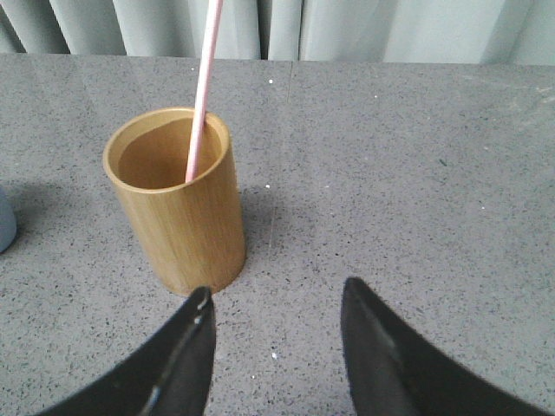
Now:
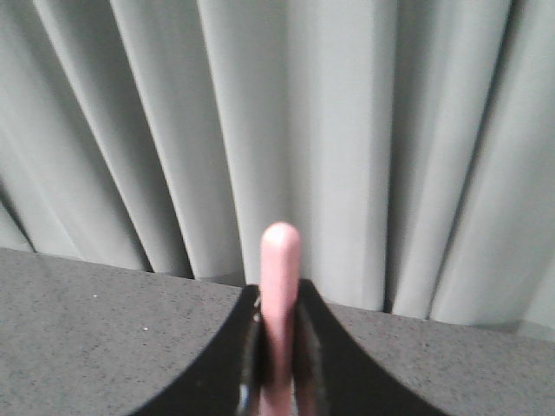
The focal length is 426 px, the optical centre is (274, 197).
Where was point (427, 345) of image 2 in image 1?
[295, 75]
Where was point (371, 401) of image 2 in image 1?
on the gripper
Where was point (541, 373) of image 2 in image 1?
[387, 81]
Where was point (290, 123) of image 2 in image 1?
out of view
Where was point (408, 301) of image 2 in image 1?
[279, 41]
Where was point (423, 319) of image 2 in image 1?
[294, 59]
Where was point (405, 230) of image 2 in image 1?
out of view
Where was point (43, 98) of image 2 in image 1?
out of view
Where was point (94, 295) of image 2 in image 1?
out of view
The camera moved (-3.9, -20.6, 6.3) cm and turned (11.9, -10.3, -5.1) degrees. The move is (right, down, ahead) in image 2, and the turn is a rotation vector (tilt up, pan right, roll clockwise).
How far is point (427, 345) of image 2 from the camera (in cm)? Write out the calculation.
In image 1: (295, 75)
Lens distortion: small
Without the rotation = (295, 75) rotated by (-11.9, 10.3, 5.1) degrees = (378, 170)
Parallax in y = 170 - 345 = -175 px
Pixels from centre = 170 - 197 = -27 px
Depth = (focal length · move down - pixels from centre · move ahead) / parallax = (426 · (-20.6) - (-27) · 6.3) / (-175) = (-8775.6 - (-170.1)) / (-175) = -8605.5 / (-175) = 49.2 cm
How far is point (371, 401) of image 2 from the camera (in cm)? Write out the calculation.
In image 1: it moves with the camera, so can't triangulate
Depth by eye ≈ 6.2 cm
